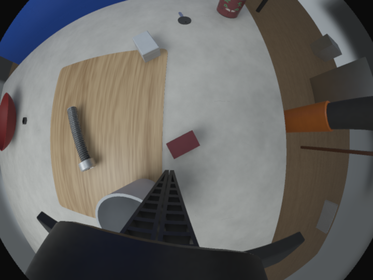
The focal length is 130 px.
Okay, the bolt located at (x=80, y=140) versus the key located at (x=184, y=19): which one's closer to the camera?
The bolt is the nearer one.
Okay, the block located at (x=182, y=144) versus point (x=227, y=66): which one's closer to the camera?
The block located at (x=182, y=144) is the nearer one.
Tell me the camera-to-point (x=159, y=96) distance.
The camera is 18.8 centimeters from point (x=159, y=96).
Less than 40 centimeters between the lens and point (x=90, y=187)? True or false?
true
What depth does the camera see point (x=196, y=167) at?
It's about 19.7 centimeters away.
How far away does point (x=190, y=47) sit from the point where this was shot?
19.2 centimeters or so.
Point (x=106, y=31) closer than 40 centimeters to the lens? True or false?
true
